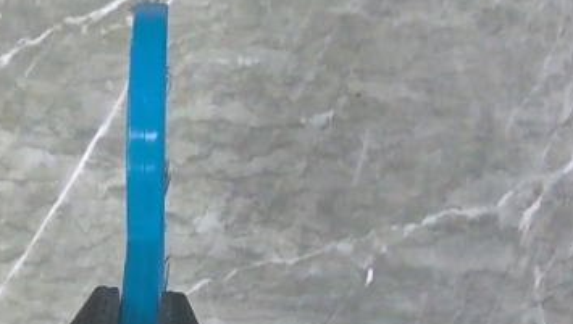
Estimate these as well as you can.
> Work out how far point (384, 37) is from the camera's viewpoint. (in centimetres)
37.9 cm.
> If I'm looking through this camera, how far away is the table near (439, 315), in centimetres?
37.6 cm.
